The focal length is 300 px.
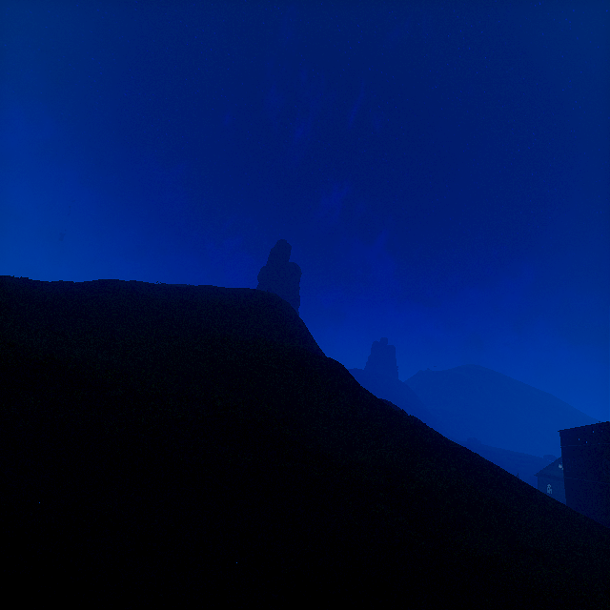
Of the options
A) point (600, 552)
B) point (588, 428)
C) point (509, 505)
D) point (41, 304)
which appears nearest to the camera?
point (600, 552)

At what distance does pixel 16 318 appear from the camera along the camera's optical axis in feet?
69.4

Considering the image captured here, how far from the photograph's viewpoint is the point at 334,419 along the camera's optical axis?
24484 millimetres

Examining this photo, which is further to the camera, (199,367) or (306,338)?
(306,338)

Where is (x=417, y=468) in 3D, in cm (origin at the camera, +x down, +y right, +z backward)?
(1180, 815, -2202)

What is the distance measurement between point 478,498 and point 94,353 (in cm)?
2641

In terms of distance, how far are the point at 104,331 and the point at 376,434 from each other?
76.6ft

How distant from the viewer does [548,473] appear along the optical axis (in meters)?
68.6

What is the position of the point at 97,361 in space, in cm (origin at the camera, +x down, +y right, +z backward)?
(329, -1204, -1772)

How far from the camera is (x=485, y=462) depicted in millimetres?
26781

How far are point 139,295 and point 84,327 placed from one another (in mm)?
12451

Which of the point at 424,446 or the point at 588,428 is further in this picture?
the point at 588,428

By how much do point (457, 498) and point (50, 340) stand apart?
27.9 m

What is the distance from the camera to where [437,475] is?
2130cm

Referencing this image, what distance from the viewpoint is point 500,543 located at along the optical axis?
15.8m

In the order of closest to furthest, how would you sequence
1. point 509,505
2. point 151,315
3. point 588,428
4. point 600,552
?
point 600,552
point 509,505
point 151,315
point 588,428

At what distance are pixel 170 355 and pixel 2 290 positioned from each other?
14555mm

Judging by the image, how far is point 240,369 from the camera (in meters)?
21.9

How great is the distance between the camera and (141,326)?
88.0 feet

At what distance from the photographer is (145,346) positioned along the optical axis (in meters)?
23.2

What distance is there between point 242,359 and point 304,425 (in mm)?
6714

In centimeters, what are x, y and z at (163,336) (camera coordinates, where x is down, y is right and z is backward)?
(265, -1176, -2534)
